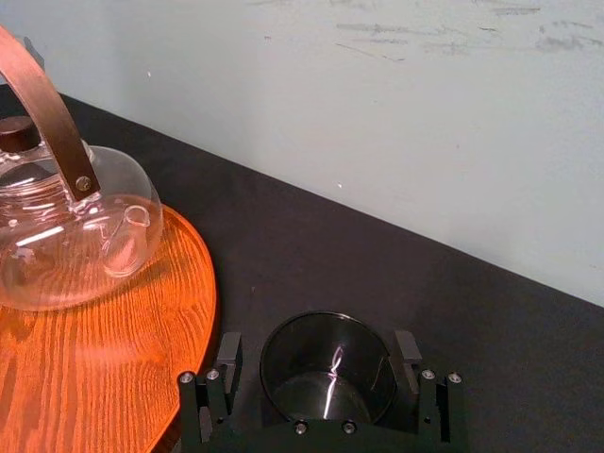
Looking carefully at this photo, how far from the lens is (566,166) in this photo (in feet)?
0.85

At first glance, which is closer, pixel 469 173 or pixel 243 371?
pixel 243 371

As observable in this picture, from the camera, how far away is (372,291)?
289mm

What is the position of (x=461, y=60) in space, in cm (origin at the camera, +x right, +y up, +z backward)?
(11.3, 12.2, -26.3)

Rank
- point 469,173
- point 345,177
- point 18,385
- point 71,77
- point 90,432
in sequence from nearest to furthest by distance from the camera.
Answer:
point 90,432 < point 18,385 < point 469,173 < point 345,177 < point 71,77

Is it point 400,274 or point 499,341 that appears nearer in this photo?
point 499,341

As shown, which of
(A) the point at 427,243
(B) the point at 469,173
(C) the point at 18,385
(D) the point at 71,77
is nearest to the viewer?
(C) the point at 18,385

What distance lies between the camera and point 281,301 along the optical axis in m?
0.28

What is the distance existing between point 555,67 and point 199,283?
0.29 metres

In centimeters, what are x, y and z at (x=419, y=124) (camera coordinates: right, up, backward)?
(9.5, 8.9, -30.5)

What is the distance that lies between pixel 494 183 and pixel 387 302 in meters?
0.13

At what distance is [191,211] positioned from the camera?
0.37 m

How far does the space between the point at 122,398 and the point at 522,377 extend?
247mm

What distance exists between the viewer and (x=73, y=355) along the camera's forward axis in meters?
0.24

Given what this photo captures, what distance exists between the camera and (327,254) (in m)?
0.32

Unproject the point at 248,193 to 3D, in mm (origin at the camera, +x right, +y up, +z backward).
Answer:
(-59, 41, -395)

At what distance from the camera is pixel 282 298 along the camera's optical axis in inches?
11.20

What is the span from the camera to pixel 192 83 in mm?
445

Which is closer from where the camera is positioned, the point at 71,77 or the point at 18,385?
the point at 18,385

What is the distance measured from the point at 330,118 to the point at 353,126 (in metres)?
0.03

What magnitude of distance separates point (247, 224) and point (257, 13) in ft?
0.64

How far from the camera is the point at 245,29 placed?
35.9 cm

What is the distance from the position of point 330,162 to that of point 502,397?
251 millimetres
